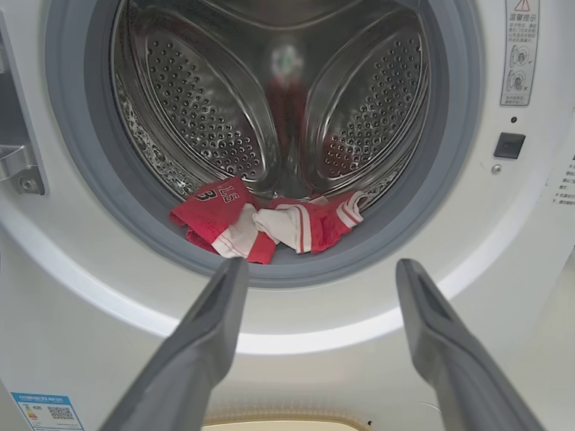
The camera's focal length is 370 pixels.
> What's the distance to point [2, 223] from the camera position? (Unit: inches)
Depth: 13 in.
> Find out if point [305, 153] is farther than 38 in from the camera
No
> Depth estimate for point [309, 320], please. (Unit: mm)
Roughly 394 mm from the viewpoint.
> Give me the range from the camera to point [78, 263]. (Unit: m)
I'd say 0.37 m.
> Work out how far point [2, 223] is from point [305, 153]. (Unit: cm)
Close to 45 cm.
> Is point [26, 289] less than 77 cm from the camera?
Yes
